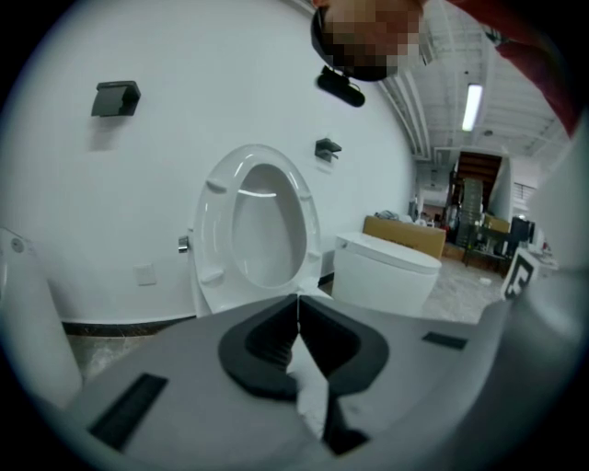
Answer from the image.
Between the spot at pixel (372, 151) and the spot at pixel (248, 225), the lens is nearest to the spot at pixel (248, 225).
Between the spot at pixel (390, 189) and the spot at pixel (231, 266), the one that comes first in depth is the spot at pixel (231, 266).
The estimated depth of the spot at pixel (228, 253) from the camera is 25.5 cm.
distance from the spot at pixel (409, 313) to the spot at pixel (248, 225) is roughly 101.1 cm
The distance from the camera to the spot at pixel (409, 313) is 63.9 cm.
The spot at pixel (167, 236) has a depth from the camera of 44.1 cm.
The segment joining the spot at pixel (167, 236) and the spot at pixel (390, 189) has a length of 237.5 cm.
